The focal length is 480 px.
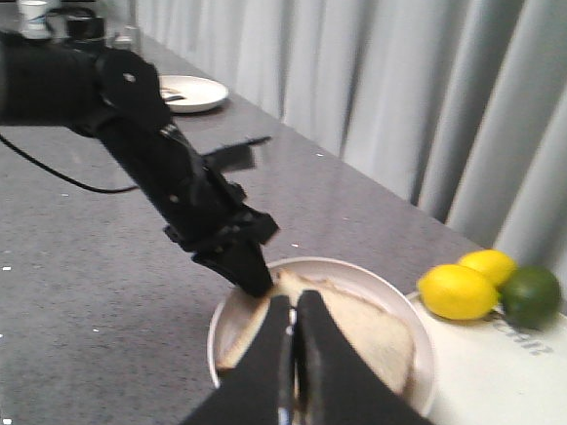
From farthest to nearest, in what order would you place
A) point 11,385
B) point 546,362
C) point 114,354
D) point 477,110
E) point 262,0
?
point 262,0 > point 477,110 > point 546,362 > point 114,354 > point 11,385

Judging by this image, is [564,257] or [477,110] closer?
[564,257]

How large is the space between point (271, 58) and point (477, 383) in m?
0.825

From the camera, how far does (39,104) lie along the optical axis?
0.328 meters

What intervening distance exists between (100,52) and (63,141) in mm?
635

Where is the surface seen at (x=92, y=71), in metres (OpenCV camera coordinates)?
(-0.136, -0.100, 0.344)

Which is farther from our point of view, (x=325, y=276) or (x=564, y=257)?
(x=564, y=257)

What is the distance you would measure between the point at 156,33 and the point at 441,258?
1.370 m

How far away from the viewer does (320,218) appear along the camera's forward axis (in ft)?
2.491

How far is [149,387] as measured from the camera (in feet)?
1.534

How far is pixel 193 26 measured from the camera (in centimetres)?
142.1

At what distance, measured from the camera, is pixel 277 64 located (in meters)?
1.090

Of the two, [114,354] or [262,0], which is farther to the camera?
[262,0]

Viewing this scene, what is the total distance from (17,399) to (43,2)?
5.938ft

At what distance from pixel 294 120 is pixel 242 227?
0.712 m

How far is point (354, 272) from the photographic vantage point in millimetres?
484

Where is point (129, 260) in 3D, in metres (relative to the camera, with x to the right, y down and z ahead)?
(-0.199, 0.062, 0.630)

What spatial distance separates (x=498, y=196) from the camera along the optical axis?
73.8 cm

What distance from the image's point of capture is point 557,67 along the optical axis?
622 millimetres

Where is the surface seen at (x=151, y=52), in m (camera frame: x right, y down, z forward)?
(-0.424, -0.517, 1.549)

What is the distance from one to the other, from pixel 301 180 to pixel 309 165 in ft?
0.235

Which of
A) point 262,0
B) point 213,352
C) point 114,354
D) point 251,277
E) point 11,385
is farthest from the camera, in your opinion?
point 262,0

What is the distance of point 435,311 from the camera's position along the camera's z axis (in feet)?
1.865
